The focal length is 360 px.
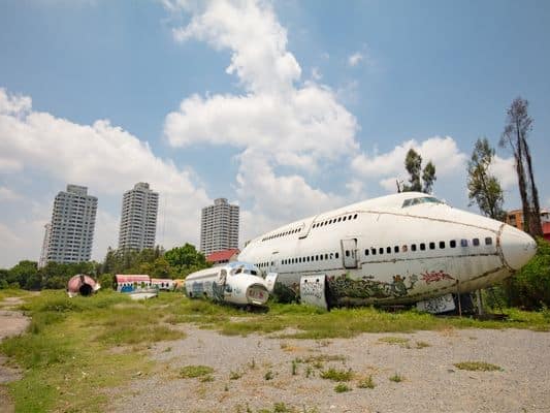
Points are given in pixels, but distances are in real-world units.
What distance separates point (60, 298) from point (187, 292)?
11.9 meters

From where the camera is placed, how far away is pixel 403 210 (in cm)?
2288

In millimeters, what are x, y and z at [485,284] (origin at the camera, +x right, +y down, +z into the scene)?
(11390, 4228, 19434)

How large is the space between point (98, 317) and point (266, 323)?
1280 centimetres

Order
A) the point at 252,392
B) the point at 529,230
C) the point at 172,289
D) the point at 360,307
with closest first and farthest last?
the point at 252,392, the point at 360,307, the point at 529,230, the point at 172,289

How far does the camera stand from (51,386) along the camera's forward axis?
29.5 feet

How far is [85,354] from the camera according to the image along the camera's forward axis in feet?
42.5

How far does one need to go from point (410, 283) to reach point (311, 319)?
20.0 feet

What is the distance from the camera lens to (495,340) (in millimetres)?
13250

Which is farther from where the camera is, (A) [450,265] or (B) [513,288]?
(B) [513,288]

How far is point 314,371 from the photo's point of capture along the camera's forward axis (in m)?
9.47

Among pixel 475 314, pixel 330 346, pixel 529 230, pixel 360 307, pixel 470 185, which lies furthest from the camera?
pixel 470 185

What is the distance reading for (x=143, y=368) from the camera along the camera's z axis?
35.1 ft

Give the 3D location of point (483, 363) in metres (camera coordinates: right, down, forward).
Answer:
(5.61, 4.24, 9.67)

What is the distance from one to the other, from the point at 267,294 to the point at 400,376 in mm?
18848

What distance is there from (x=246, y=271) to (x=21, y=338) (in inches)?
628

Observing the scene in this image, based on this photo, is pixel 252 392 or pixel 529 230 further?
pixel 529 230

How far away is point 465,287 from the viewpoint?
19575mm

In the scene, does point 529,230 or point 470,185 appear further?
point 470,185

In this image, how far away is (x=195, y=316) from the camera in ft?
81.8

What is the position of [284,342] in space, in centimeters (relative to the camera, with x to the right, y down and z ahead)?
(36, 533, 1408)

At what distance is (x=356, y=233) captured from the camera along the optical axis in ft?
79.0

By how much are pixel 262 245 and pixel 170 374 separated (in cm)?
2912
